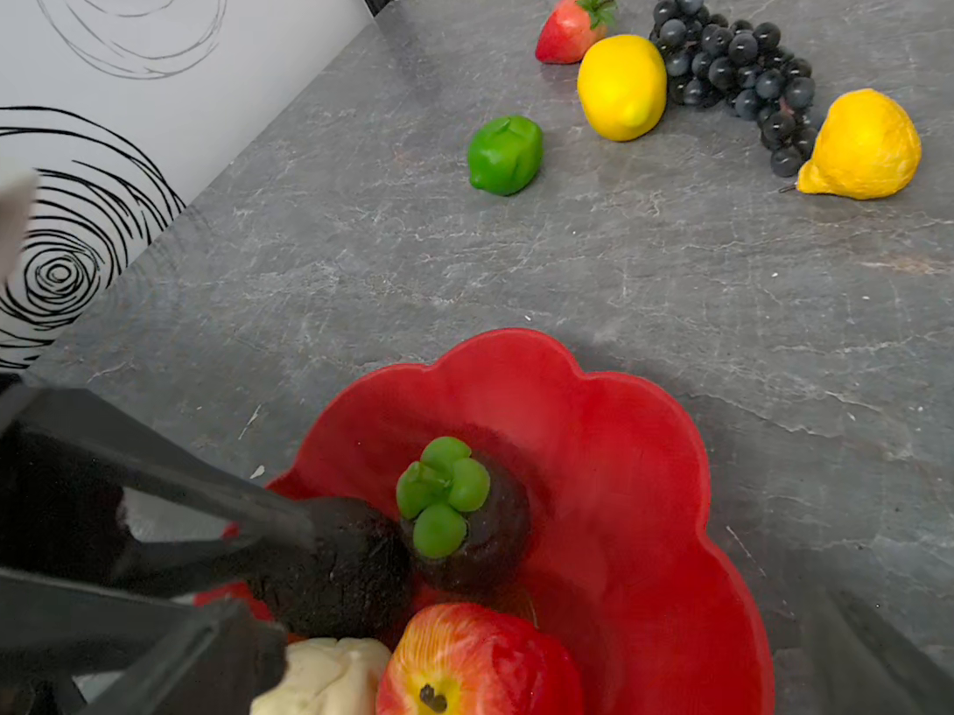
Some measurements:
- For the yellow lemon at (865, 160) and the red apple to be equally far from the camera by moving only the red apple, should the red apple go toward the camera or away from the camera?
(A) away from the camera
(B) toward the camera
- (A)
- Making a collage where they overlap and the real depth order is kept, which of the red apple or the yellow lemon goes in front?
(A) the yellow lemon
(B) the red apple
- (B)
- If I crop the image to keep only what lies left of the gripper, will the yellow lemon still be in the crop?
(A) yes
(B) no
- (B)
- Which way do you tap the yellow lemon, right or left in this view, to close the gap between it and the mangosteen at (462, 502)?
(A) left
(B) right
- (A)
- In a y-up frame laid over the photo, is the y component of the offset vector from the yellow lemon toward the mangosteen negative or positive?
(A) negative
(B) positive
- (A)
